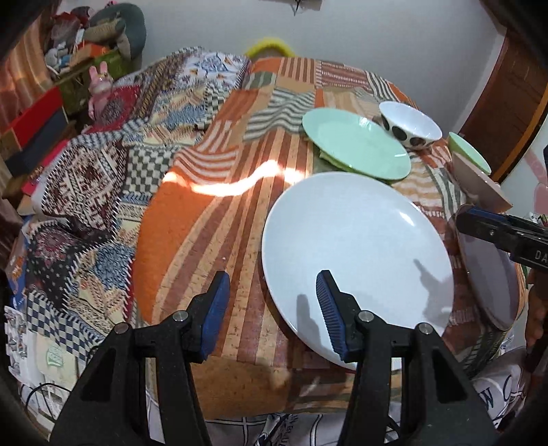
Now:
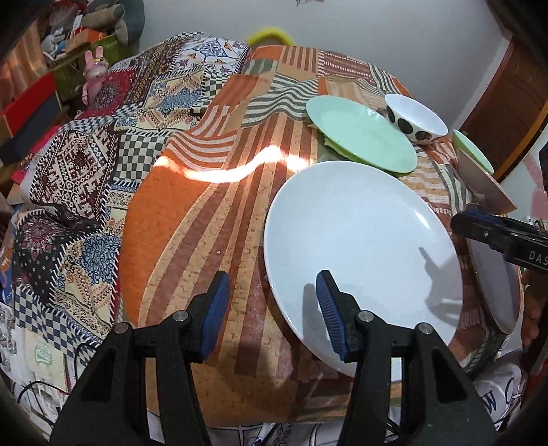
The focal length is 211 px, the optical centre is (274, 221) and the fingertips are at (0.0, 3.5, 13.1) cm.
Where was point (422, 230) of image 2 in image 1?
[415, 234]
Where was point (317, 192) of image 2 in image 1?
[311, 202]
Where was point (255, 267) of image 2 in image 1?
[255, 270]
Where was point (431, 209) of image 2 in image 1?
[423, 214]
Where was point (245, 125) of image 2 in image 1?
[246, 140]
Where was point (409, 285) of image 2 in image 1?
[405, 286]
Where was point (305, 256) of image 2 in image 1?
[299, 260]
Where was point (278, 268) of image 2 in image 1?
[275, 271]
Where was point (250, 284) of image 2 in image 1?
[251, 284]
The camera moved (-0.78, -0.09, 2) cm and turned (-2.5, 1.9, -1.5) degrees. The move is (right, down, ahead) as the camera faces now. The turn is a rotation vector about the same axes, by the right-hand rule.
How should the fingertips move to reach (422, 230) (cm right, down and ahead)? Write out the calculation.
In image 1: (415, 234)
Lens distortion: too large to triangulate
Estimated depth ≈ 17.5 cm
Right of the camera ≈ 15.0 cm
Down from the camera ≈ 0.9 cm
From the fingertips = (right, down, depth) − fingertips = (15.0, 0.9, 17.5) − (0.0, 3.5, 13.1) = (15.0, -2.6, 4.4) cm
Is that point where the fingertips would close? no
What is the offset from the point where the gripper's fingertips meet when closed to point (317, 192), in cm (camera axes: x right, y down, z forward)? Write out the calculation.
In image 1: (311, 202)
Lens distortion: too large to triangulate
Estimated depth ≈ 17.1 cm
Right of the camera = (x − centre x) × depth ÷ focal length = (317 − 274) × 17.1 ÷ 211 = 3.5 cm
Down from the camera = (y − centre y) × depth ÷ focal length = (192 − 221) × 17.1 ÷ 211 = -2.4 cm
From the fingertips = (right, down, depth) − fingertips = (3.5, -2.4, 17.1) − (0.0, 3.5, 13.1) = (3.5, -5.9, 4.0) cm
Is that point where the fingertips would close? no
